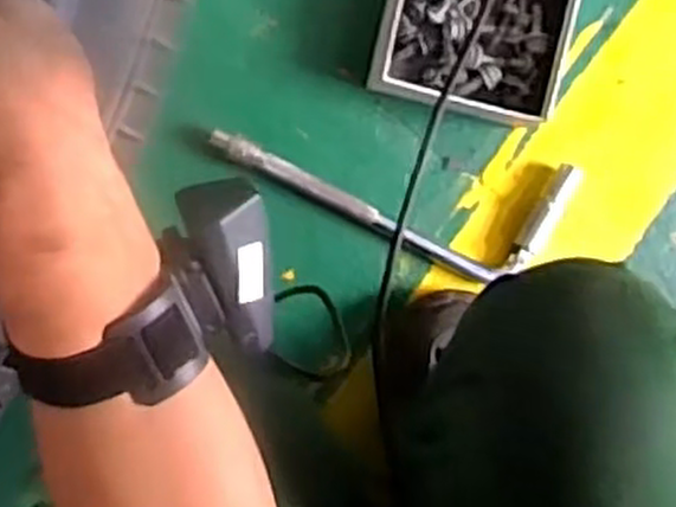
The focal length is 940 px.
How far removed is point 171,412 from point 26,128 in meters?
0.120

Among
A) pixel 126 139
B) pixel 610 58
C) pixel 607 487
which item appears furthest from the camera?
pixel 610 58

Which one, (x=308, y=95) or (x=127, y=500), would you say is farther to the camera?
(x=308, y=95)

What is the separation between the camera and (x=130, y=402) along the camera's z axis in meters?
0.335

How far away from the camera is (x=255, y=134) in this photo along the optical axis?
75.3cm

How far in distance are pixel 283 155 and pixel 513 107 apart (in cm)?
18.7

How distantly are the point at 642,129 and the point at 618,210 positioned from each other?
2.71 inches

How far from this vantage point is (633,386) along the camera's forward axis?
367 mm

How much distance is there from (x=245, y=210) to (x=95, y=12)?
0.181 m

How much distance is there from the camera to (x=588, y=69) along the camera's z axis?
82.7 cm

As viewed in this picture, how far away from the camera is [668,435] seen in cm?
37.1

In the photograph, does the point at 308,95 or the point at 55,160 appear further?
the point at 308,95

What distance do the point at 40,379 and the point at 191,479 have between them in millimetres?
68

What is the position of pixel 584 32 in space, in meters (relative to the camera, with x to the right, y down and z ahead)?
(0.205, -0.186, 0.822)

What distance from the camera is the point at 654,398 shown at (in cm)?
36.7

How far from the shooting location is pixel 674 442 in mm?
372

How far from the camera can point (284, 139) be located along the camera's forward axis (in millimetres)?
760

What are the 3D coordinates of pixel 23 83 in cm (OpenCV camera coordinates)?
(-9.8, -5.3, 28.4)

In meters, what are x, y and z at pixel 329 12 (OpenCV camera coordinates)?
(-0.008, -0.195, 0.765)

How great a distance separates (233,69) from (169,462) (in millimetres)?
456

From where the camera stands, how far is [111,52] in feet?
1.598

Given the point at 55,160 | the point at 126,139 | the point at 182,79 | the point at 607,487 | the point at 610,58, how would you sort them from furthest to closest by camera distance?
the point at 610,58 → the point at 182,79 → the point at 126,139 → the point at 607,487 → the point at 55,160

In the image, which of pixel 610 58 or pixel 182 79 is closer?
pixel 182 79
